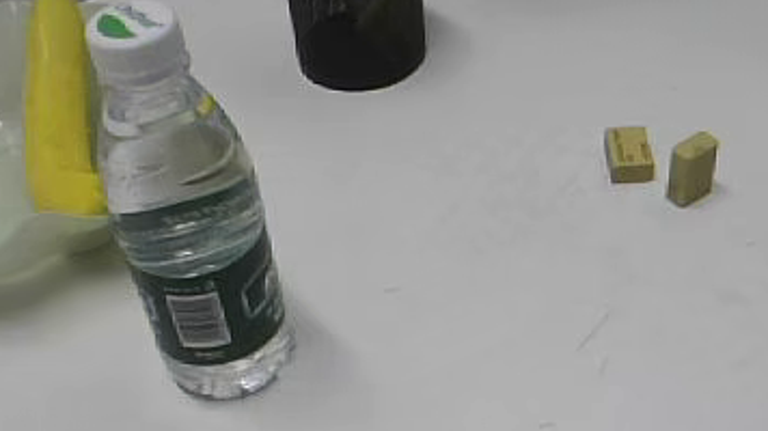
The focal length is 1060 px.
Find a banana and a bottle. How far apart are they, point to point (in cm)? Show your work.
Banana: at (59, 136), depth: about 54.7 cm
Bottle: at (173, 158), depth: about 38.0 cm
Offset across the image: about 10.1 cm
Depth offset = 54.7 - 38.0 = 16.7 cm
Total distance = sqrt(offset across the image^2 + depth offset^2) = sqrt(10.1^2 + 16.7^2) = 19.5 cm
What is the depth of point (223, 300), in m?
0.421
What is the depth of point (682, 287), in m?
0.490
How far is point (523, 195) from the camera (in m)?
0.544
